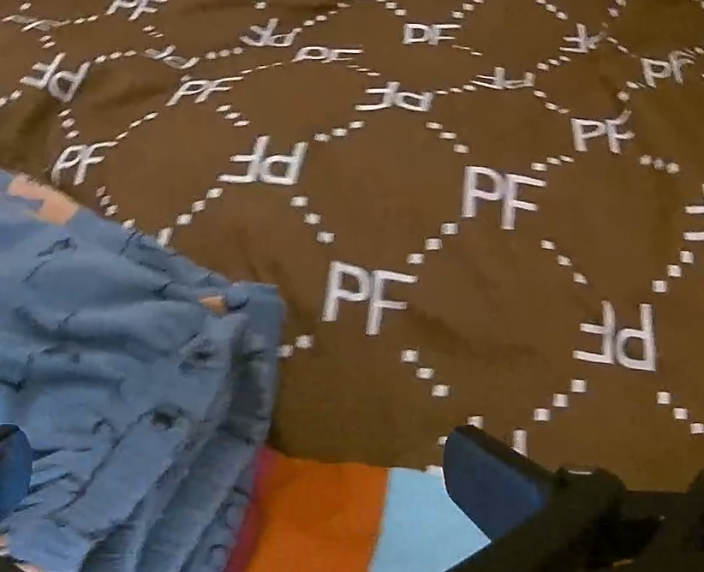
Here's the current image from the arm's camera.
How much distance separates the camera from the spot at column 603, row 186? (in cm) Looks like 25.6 centimetres.
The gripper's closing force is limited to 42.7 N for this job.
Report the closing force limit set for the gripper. The gripper's closing force limit is 42.7 N.
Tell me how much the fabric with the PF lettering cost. I can't tell what it cost from the photo.
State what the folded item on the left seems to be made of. It seems to be made of soft woven fabric.
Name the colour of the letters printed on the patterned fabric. White
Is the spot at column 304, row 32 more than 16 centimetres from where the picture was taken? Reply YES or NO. YES.
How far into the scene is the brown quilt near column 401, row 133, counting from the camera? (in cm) Somewhere near 27.8 centimetres.
